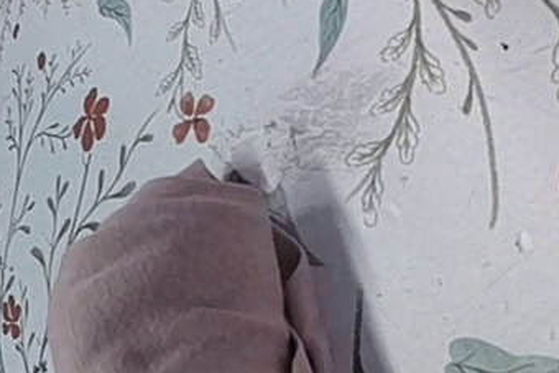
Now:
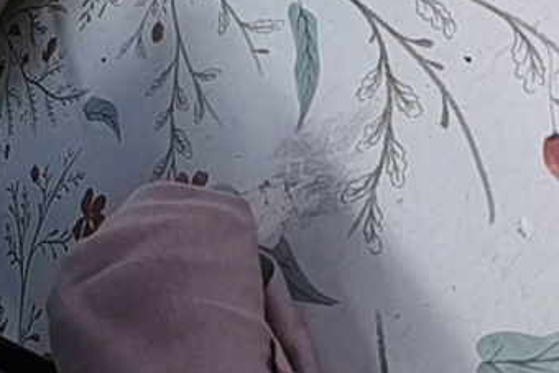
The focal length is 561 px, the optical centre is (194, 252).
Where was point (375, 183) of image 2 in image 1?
[383, 153]
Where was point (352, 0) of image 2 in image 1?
out of view
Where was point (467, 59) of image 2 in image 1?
[504, 47]
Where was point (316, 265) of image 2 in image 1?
[309, 222]
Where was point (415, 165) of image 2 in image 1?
[426, 145]
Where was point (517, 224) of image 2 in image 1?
[516, 236]
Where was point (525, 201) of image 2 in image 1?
[530, 215]
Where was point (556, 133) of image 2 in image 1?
out of view
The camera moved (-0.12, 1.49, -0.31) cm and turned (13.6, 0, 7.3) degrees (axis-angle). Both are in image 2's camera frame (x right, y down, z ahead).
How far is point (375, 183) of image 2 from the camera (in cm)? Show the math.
Match in image 1: (383, 153)
Lens distortion: too large to triangulate
Depth ~ 10.7 cm
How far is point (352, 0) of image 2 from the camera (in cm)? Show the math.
Match in image 1: out of view, so can't triangulate
Depth ~ 11.7 cm
